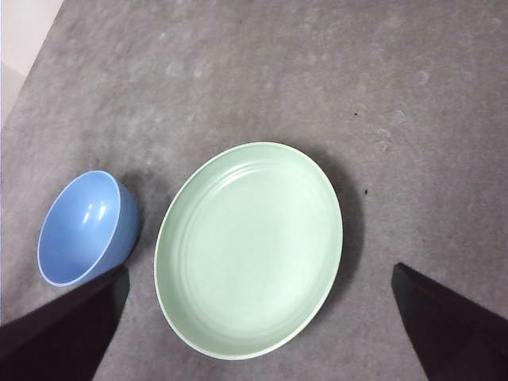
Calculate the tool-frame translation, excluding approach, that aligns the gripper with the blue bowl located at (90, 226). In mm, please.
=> left 218 mm / down 140 mm
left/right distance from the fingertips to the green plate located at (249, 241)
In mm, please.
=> left 11 mm
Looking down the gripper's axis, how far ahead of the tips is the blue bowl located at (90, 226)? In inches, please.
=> 12.2 in
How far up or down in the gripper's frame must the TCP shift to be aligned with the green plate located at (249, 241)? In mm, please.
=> down 103 mm
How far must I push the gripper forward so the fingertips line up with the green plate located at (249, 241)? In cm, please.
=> 20.4 cm
